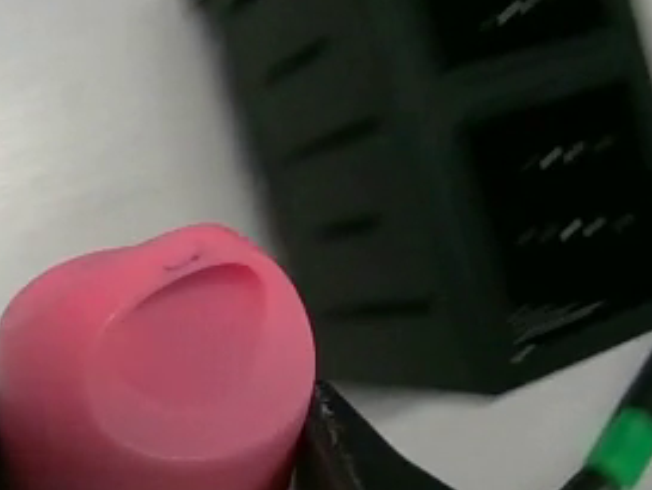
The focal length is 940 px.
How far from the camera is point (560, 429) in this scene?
487mm

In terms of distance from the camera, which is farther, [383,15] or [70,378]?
[383,15]

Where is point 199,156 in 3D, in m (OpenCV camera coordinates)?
(-0.056, -0.038, 0.409)

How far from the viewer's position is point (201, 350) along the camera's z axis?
0.121m

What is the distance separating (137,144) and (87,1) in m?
0.064

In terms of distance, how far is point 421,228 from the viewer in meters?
0.304

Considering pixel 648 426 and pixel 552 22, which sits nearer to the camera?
pixel 552 22

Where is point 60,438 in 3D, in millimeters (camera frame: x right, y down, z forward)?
(-34, 25, 116)

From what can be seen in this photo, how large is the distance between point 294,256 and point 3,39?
0.150 metres

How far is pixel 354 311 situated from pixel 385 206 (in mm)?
54

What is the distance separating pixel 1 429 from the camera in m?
0.124

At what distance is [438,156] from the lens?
301 millimetres

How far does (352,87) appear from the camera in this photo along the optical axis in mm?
317

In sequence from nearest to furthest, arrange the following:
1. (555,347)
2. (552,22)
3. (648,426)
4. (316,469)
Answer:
(316,469) → (555,347) → (552,22) → (648,426)

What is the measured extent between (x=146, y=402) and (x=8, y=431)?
0.022 m

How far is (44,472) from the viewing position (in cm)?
11.9

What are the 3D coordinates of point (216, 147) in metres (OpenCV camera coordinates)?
(-0.049, -0.043, 0.414)

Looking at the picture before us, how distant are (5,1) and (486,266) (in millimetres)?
222

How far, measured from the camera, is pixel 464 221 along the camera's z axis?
0.988 feet

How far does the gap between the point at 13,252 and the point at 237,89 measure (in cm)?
11.6

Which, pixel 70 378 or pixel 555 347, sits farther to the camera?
pixel 555 347

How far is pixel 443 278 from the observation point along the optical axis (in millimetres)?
301

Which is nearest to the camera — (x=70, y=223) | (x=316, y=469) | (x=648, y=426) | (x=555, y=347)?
(x=316, y=469)
